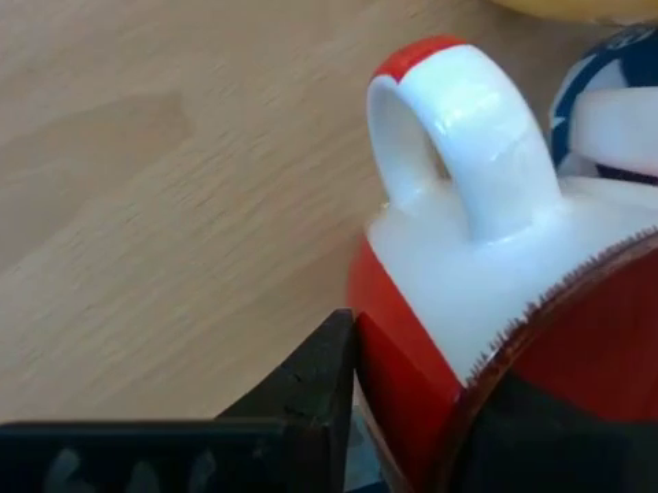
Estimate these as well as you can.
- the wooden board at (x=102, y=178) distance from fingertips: 9.2 cm
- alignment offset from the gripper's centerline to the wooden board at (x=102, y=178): 8.0 cm left and 3.1 cm up
